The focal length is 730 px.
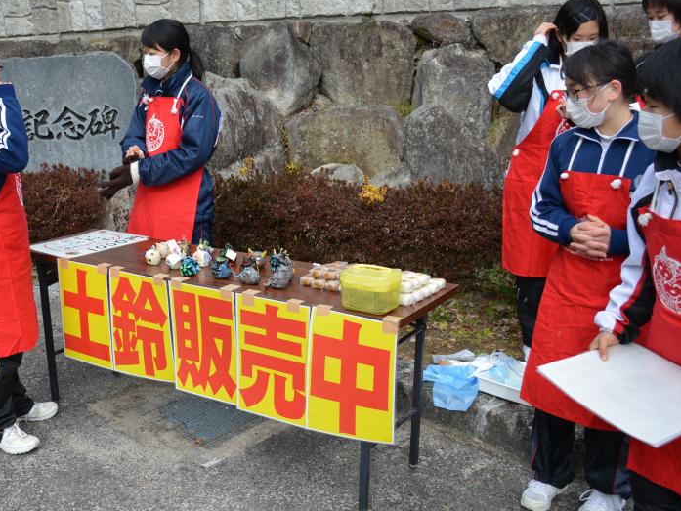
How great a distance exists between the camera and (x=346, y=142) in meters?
8.63

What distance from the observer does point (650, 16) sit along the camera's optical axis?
3974mm

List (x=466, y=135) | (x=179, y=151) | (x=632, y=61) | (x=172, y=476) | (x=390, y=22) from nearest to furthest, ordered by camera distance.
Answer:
1. (x=632, y=61)
2. (x=172, y=476)
3. (x=179, y=151)
4. (x=466, y=135)
5. (x=390, y=22)

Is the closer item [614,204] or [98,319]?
[614,204]

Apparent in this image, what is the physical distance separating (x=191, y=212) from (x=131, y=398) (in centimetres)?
125

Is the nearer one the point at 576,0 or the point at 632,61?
the point at 632,61

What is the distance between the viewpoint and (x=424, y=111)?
308 inches

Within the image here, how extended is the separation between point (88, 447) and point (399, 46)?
688 cm

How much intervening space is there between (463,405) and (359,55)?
6.49 meters

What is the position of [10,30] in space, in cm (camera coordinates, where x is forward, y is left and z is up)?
(1226, 570, 388)

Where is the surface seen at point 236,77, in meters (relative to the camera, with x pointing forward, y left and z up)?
(10.18, 1.45, 2.49)

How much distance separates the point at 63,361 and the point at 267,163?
4090 mm

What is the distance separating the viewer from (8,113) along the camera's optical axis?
358 cm

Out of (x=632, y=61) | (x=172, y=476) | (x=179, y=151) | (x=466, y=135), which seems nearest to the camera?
(x=632, y=61)

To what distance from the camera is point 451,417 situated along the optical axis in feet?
13.6

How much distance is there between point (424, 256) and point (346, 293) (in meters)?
2.28

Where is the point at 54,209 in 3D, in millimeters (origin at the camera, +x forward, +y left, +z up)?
(6210, 2509, 405)

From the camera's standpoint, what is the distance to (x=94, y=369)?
4.90 m

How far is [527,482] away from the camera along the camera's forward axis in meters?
3.65

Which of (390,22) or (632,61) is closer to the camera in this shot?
(632,61)

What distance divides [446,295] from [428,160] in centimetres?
439

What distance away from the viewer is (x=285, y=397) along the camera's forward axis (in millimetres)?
3406

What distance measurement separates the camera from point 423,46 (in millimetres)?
9325
